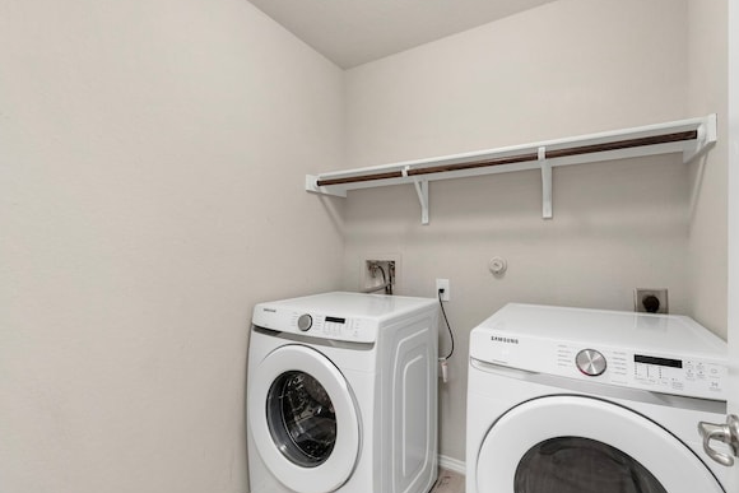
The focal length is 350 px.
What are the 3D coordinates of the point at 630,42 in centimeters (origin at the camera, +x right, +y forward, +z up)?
(110, 156, 86)

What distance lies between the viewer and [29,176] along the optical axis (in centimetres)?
97

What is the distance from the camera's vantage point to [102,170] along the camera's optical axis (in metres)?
1.13

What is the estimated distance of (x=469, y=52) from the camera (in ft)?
6.25

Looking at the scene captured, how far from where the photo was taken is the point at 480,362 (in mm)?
1073

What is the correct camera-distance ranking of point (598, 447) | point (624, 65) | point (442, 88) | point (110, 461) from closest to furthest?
point (598, 447) < point (110, 461) < point (624, 65) < point (442, 88)

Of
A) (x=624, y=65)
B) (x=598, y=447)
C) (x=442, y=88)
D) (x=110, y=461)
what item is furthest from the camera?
(x=442, y=88)

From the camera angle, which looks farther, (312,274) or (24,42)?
(312,274)

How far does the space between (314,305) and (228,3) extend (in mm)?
1394

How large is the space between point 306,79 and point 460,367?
1.80 m

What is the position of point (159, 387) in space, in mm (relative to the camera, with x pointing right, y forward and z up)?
(-773, 1266, -521)

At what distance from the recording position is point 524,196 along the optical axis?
69.3 inches

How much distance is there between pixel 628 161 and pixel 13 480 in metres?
2.38

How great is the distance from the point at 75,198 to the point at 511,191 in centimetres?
177

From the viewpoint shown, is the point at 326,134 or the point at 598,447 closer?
the point at 598,447

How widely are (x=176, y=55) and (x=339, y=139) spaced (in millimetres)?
1071

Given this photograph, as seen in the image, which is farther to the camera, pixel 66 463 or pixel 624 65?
pixel 624 65

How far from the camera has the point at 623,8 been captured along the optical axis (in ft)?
5.14

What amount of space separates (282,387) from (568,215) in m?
1.51

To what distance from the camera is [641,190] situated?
153 cm

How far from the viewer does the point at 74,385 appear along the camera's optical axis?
1047mm

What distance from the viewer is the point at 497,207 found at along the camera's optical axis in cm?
182

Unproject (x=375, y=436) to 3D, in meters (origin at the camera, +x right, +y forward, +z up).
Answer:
(0.02, 1.25, -0.68)
